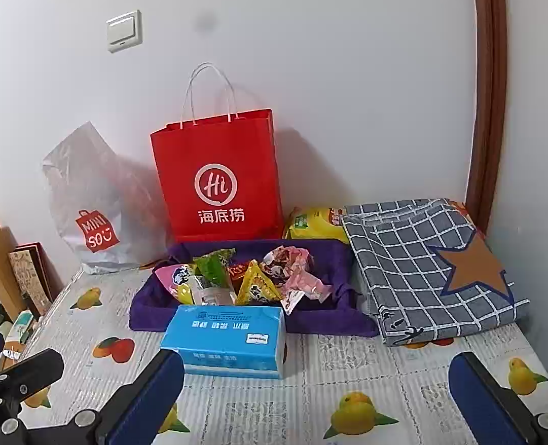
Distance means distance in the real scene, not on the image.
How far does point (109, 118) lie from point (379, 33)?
62.4cm

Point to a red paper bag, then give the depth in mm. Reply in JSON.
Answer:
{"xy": [219, 177], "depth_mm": 575}

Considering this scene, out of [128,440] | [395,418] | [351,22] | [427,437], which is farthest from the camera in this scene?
[351,22]

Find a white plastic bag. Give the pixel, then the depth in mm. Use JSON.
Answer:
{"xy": [93, 208], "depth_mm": 552}

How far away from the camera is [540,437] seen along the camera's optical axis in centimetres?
4.2

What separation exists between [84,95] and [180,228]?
42.9cm

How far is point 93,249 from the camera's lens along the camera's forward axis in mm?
604

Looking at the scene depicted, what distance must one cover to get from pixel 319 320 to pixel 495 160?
545 mm

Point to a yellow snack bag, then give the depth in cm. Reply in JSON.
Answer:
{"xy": [316, 223], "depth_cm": 63.7}

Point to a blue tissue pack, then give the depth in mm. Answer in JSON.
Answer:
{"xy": [229, 339], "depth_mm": 360}

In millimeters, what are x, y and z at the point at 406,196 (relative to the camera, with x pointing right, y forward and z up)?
(310, 692, 68)

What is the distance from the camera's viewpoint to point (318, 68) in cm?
58.9

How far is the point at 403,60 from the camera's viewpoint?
0.562m

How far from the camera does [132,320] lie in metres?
0.470

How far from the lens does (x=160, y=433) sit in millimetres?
296

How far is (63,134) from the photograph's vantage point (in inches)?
25.97

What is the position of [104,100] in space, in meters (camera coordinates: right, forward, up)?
(-0.408, 0.626, 0.298)

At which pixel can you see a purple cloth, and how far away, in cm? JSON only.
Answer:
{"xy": [148, 309], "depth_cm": 45.9}

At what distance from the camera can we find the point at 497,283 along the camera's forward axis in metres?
0.409

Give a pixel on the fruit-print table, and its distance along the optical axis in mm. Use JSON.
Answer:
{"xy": [361, 425], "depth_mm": 285}

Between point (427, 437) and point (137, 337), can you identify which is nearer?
point (427, 437)

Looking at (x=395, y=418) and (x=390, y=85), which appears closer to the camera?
(x=395, y=418)

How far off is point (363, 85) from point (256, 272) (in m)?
0.443
